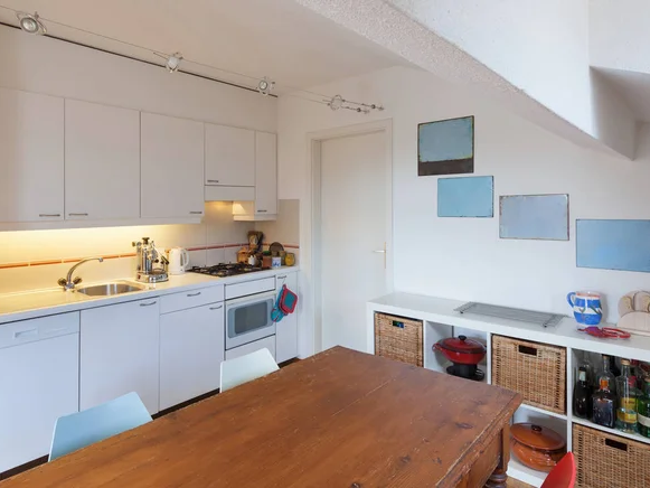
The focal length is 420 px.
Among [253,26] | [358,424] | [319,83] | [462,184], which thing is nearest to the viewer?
[358,424]

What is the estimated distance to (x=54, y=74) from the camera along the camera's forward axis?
8.60 feet

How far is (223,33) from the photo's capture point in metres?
2.52

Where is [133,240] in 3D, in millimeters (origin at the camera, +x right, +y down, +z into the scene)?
(-1522, -31, 3330)

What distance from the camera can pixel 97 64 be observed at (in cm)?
281

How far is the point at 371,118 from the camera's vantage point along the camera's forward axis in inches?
131

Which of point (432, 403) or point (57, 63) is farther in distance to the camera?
point (57, 63)

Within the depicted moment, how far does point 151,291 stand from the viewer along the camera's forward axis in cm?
281

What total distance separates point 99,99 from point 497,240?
9.24 ft

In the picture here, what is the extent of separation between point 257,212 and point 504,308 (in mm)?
2232

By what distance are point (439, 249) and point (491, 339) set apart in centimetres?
83

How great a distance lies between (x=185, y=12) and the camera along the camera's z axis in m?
2.26

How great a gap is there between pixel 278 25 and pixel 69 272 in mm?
2123

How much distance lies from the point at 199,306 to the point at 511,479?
2.27 m

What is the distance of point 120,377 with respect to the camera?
2667mm

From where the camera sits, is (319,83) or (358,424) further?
(319,83)

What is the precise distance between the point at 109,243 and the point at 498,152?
9.37 ft

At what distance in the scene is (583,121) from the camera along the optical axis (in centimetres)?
147

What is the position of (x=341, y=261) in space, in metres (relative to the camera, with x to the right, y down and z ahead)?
(0.15, 0.16, 3.80)

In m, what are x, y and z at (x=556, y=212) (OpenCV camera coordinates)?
(1.38, -0.19, 2.52)

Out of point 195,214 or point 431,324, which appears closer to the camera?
point 431,324

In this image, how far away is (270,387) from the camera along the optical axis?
1.62m

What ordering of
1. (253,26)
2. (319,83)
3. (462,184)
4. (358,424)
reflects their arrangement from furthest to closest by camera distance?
(319,83) > (462,184) > (253,26) > (358,424)
